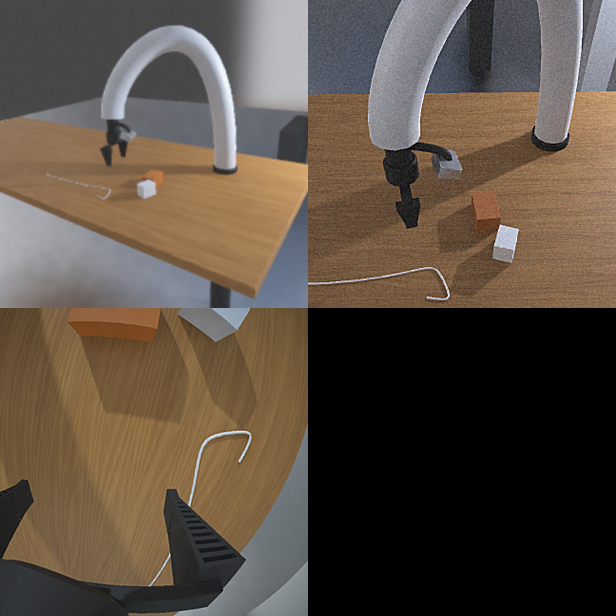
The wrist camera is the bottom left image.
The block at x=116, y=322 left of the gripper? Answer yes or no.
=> No
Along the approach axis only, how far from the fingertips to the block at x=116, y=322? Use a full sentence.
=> The along-axis distance from the fingertips to the block at x=116, y=322 works out to 0.033 m.
